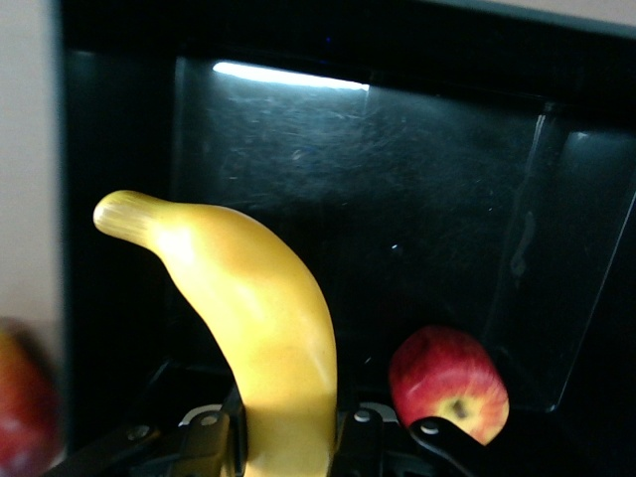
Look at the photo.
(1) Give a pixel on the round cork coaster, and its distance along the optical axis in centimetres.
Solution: I can't find the round cork coaster in this picture.
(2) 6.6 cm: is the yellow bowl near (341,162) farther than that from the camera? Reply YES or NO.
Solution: I can't tell, because I don't see any yellow bowl.
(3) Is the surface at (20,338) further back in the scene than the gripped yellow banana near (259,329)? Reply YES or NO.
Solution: YES
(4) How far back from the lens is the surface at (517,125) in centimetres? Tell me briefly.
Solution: That's 23.7 cm.
